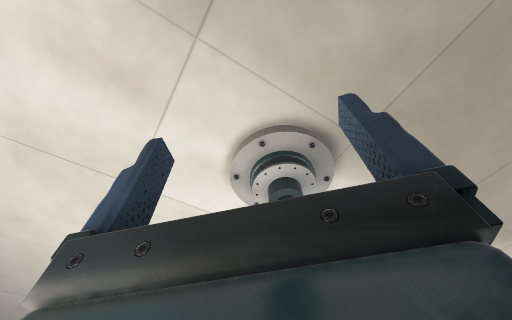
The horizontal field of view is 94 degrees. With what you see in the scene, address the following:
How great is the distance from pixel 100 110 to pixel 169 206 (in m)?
0.45

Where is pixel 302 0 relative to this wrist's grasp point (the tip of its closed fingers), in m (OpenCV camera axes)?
(0.119, -0.375, 0.436)

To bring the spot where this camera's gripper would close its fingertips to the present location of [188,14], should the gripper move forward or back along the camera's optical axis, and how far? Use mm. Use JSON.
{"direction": "forward", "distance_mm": 446}

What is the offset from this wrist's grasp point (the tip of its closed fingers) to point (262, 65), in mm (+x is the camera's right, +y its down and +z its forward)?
(22, -250, 524)

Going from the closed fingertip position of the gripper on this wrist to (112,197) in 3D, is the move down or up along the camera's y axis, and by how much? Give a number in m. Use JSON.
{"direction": "down", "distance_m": 0.036}

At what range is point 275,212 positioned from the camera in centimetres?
6.4

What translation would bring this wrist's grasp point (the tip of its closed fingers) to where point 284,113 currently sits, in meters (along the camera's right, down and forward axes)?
(0.096, -0.131, 0.614)

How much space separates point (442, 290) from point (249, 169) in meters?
0.80

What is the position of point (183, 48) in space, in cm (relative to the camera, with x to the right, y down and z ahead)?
(-19.6, -30.1, 64.3)

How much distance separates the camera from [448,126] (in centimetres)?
81.4

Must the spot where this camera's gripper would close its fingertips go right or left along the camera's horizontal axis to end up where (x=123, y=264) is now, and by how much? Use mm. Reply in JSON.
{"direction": "left", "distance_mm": 31}

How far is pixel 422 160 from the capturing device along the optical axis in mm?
83

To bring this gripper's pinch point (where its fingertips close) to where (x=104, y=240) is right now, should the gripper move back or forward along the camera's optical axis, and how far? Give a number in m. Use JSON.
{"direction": "back", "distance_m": 0.081}

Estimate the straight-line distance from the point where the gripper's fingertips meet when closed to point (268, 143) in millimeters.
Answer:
628

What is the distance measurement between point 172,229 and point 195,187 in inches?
35.62

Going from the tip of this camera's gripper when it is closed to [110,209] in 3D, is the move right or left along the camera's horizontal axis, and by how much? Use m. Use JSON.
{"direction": "left", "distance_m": 0.059}

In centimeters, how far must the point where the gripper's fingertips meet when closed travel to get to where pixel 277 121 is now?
64.4

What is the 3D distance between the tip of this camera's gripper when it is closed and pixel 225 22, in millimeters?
572

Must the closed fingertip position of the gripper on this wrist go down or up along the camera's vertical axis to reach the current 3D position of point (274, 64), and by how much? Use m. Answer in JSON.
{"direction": "up", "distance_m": 0.252}

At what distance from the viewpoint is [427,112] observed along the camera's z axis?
780 mm
